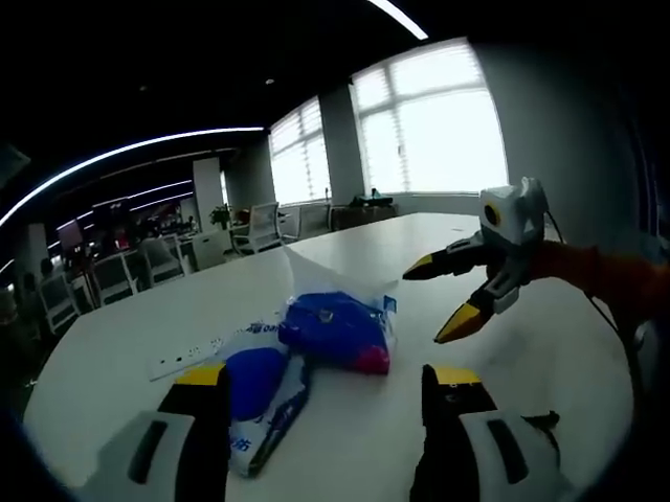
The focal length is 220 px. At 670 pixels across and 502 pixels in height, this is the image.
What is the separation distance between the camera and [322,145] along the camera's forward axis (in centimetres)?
303.7

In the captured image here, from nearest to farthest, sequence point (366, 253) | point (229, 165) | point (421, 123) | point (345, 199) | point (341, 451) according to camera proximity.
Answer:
point (341, 451) < point (366, 253) < point (421, 123) < point (345, 199) < point (229, 165)

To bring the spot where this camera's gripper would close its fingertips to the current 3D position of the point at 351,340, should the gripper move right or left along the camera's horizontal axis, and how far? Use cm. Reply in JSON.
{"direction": "right", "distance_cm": 2.5}

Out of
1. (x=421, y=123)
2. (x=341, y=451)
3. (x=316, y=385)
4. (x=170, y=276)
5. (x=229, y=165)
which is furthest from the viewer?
(x=229, y=165)

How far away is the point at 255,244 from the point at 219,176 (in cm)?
365.8

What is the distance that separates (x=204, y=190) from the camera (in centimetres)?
458.4

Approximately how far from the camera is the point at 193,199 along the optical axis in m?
4.578

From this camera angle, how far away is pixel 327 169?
10.180ft

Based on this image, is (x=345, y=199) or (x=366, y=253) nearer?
(x=366, y=253)

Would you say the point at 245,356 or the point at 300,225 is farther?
the point at 300,225

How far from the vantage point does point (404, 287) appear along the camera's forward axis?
43.0 centimetres

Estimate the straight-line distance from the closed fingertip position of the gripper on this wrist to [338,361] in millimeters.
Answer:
131

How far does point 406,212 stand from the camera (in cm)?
228.6

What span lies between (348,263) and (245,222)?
2917mm

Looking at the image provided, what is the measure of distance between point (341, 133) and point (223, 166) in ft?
13.497

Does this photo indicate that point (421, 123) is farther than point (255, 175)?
No

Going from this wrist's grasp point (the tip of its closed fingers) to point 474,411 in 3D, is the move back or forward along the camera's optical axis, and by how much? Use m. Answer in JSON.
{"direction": "back", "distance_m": 0.069}

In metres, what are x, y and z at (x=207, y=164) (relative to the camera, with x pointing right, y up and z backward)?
(-3.115, 2.543, -4.522)

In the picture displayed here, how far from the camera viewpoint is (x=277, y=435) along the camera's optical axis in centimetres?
15.2

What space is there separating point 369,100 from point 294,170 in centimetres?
192.4

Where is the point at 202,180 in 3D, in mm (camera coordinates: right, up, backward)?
(-3174, 2097, -4489)

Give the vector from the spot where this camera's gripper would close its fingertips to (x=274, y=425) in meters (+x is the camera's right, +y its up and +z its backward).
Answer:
(-0.049, -0.095, -0.033)

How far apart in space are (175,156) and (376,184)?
4.299 m

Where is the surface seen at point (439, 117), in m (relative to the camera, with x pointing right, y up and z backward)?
(1.095, 1.495, -1.659)

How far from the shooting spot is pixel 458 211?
1825mm

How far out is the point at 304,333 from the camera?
0.246 m

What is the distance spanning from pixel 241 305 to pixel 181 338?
15.1cm
